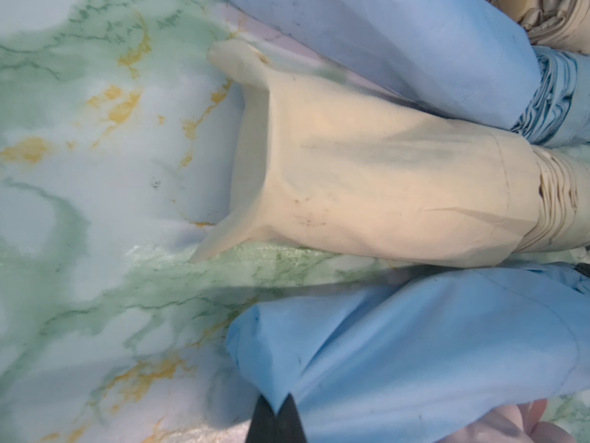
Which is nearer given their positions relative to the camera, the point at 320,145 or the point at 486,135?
the point at 320,145

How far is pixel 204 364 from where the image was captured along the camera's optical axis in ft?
0.407

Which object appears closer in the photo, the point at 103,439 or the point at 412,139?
the point at 103,439

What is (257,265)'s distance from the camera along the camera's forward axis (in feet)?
0.453

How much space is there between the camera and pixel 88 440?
0.102 metres

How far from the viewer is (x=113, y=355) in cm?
10.7

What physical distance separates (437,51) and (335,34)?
0.042 meters

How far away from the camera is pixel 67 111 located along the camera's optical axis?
102 millimetres

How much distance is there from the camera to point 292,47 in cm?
15.1

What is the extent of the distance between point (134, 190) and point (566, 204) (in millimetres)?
220

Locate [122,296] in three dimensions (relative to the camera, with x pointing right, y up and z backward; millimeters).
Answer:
(-62, -25, -109)

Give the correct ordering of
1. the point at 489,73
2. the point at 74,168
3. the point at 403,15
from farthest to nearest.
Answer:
the point at 489,73 → the point at 403,15 → the point at 74,168

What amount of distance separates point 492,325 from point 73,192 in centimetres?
17.5

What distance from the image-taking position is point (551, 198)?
0.183 metres

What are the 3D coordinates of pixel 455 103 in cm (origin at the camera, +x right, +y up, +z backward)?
(7.7, 5.3, -16.7)

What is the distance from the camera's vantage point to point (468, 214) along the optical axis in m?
0.144

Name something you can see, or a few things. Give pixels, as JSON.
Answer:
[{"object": "blue sleeve", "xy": [416, 356]}]

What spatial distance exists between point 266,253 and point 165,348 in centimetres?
5.4
